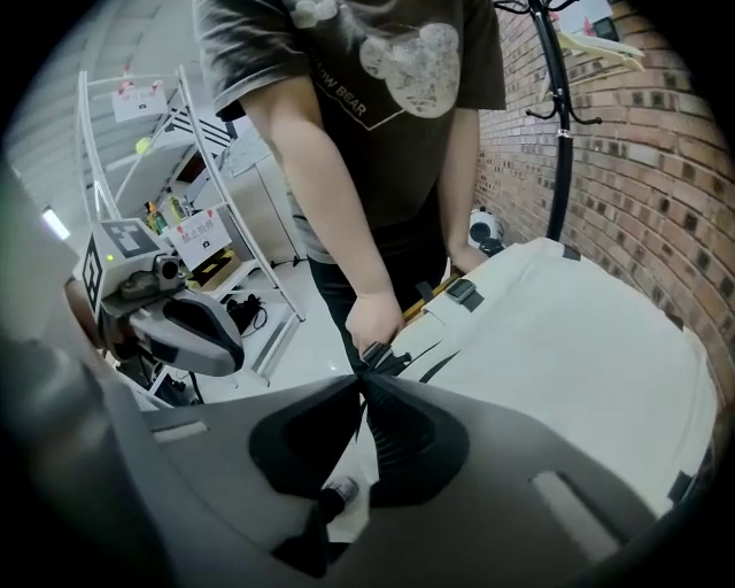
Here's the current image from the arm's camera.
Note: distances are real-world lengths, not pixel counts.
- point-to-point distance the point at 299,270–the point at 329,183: 2087mm
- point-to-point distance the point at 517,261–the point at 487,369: 139mm
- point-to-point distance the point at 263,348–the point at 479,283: 1254mm
